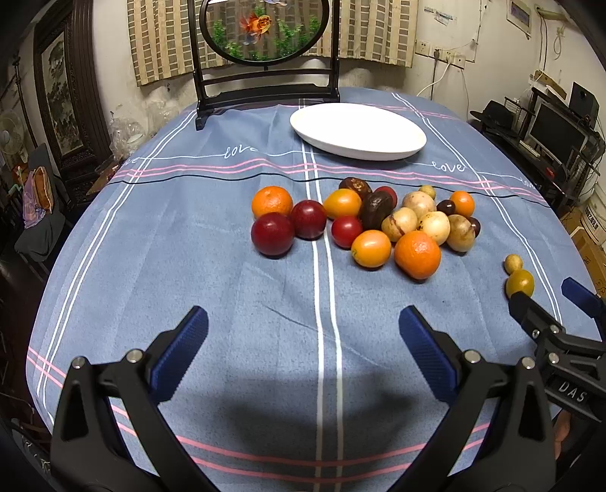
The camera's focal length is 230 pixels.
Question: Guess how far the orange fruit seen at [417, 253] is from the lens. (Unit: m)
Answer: 0.183 metres

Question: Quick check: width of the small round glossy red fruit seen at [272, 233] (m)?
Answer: 0.040 metres

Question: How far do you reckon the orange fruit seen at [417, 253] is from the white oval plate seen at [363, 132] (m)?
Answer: 0.322 metres

